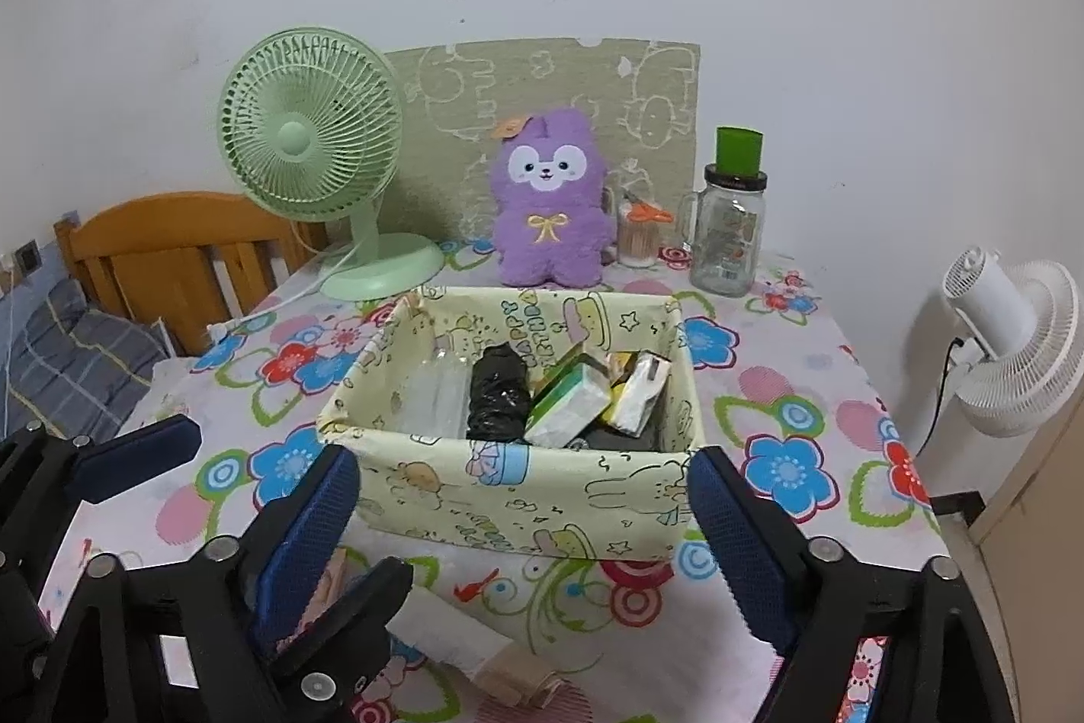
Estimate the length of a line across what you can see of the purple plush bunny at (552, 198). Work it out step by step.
True span: about 12.2 cm
Edges: (496, 201), (600, 197)
Span in the image = sqrt((600 - 496)^2 + (201 - 197)^2) = 104 px
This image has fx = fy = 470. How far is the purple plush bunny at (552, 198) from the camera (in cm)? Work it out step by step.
Depth = focal length * true span / span in the image = 470 * 12.2 / 104 = 55.1 cm
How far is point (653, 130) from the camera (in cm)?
55.1
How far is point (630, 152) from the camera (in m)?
0.572
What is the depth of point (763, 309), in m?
0.475
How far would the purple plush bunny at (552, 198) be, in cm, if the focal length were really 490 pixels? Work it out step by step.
Depth = focal length * true span / span in the image = 490 * 12.2 / 104 = 57.5 cm
